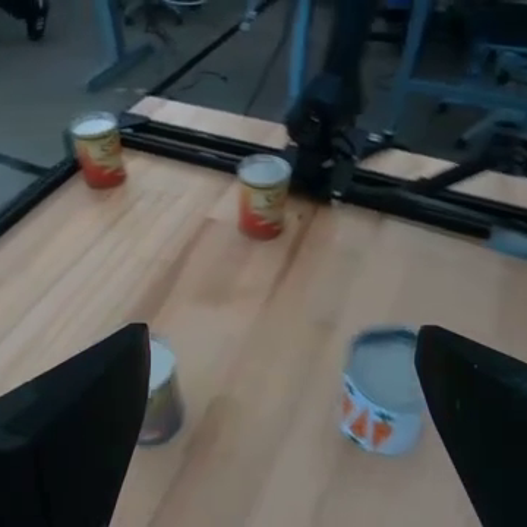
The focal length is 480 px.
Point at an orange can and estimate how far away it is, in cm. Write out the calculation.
Position in the image: (262, 169)
Edge pixels: (264, 154), (264, 239)
Size in pixels = 239 - 154 = 85 px
Physical size ≈ 11.7 cm
Depth = focal length × physical size / size in pixels = 480 × 11.7 / 85 = 66.1 cm
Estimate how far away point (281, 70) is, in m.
3.239
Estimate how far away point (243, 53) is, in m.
3.429
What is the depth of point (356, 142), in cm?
75.7
